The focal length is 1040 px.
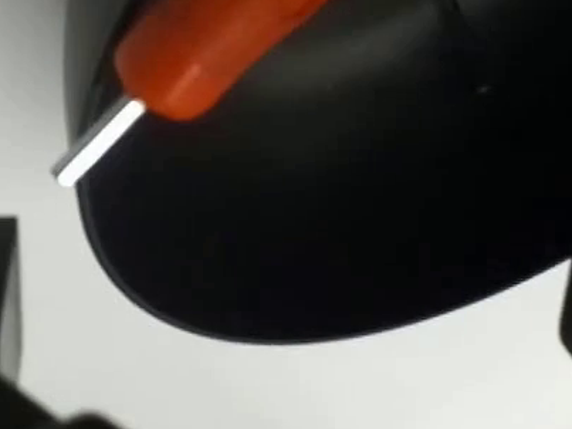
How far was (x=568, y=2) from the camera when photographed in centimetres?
24.7

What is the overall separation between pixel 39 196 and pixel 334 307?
10.8 centimetres

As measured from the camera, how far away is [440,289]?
0.817ft

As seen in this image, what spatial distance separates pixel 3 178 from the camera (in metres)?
0.293

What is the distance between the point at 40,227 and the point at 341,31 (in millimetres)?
118

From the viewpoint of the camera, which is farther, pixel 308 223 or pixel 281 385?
pixel 281 385

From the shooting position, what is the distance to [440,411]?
0.512 metres

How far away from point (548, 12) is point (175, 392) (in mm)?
230

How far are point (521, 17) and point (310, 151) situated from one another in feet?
0.185

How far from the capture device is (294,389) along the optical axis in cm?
44.8

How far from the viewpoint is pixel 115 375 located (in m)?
0.391

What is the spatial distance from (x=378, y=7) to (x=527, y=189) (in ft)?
0.180

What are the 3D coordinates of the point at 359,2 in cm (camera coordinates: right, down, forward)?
(1.6, -4.9, 24.6)

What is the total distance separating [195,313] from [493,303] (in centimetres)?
25.5

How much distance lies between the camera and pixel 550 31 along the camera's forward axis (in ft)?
0.822

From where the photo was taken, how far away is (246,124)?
245mm

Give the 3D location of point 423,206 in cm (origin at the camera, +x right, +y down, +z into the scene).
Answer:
(3.2, -0.2, 25.5)

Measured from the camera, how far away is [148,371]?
1.302 feet

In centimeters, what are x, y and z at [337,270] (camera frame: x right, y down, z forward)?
(1.1, 1.3, 24.5)
